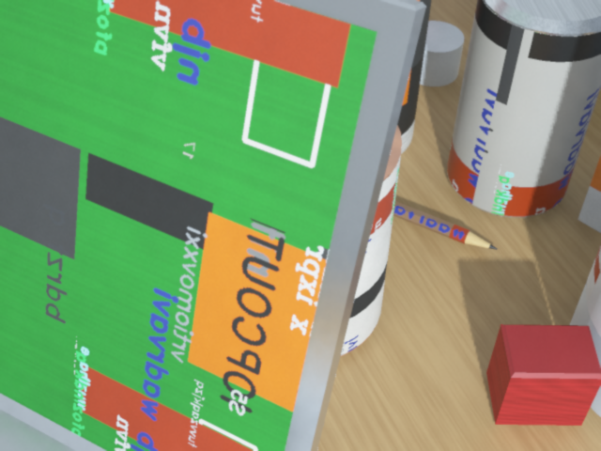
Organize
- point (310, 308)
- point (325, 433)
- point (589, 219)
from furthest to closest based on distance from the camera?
point (589, 219), point (325, 433), point (310, 308)

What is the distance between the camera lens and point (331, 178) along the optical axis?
9.72 inches

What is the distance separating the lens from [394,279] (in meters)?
0.428

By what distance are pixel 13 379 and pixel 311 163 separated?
17.6cm

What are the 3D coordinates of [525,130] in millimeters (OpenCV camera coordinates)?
(108, -46, 411)

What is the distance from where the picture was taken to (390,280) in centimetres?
42.8

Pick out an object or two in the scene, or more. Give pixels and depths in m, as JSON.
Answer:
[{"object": "cap", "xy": [441, 54], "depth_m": 0.519}]

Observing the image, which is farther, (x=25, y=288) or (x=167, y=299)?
(x=25, y=288)

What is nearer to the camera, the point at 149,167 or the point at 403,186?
the point at 149,167

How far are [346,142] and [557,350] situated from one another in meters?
0.163

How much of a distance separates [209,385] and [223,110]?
0.101 m

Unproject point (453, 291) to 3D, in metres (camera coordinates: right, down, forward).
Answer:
(0.075, 0.033, 0.423)

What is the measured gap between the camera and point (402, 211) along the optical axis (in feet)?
1.482

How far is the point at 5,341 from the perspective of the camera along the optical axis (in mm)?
342

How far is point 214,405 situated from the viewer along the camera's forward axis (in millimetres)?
302

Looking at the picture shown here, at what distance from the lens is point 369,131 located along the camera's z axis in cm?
23.7

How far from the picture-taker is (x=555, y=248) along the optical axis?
1.456ft

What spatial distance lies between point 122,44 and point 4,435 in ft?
0.592
